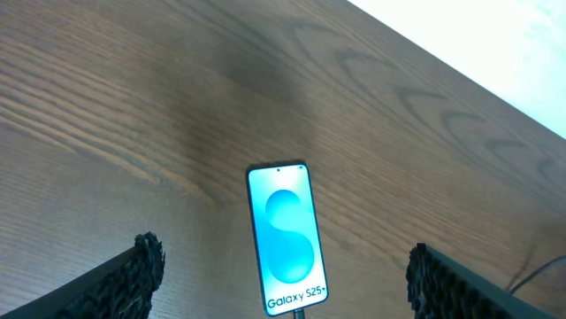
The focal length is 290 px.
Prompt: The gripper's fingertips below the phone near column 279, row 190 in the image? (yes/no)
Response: yes

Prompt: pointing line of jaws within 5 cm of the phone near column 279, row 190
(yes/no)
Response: no

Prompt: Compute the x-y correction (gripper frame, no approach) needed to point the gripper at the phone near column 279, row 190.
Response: left by 0.6 cm, down by 10.2 cm

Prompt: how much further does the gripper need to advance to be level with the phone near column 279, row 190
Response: 20.7 cm

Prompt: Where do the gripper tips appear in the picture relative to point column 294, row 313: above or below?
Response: above

